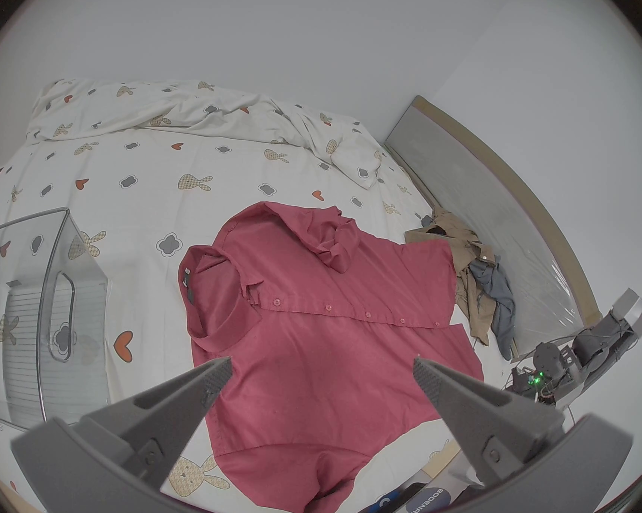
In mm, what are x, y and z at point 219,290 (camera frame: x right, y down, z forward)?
(-157, 52, 276)

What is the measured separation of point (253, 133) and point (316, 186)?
302 millimetres

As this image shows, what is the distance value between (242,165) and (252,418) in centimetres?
55.9

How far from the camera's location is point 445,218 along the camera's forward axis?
0.63m

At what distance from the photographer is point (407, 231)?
58.1cm

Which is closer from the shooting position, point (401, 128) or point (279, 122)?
point (279, 122)

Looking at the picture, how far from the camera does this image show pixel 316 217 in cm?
41.3

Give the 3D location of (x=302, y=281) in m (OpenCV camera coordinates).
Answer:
(-0.034, 0.044, 0.346)

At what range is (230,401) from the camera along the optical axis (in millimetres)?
198

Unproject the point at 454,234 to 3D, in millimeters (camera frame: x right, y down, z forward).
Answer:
(468, -84, 602)

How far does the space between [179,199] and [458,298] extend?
80.2 cm

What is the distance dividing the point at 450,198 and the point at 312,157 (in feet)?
2.31

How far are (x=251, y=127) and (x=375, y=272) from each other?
0.62 meters

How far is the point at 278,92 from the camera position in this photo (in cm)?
76.5

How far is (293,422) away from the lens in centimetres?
20.7

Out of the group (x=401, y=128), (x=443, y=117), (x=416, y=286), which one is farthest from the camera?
(x=401, y=128)

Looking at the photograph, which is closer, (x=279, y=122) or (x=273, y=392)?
(x=273, y=392)

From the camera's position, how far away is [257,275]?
32.1 centimetres

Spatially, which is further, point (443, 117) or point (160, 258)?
point (443, 117)

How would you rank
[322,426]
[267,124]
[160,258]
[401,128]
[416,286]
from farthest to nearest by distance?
[401,128] → [267,124] → [416,286] → [160,258] → [322,426]

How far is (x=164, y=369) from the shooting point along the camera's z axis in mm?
187

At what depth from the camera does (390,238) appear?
0.57 m

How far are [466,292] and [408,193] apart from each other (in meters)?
0.52
